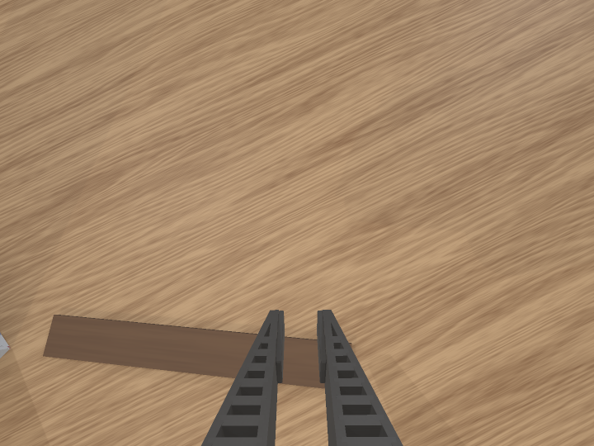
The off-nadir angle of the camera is 16°.
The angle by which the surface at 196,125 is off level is 0°.
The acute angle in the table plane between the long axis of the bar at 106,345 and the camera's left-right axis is 5°.
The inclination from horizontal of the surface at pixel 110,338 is 0°.
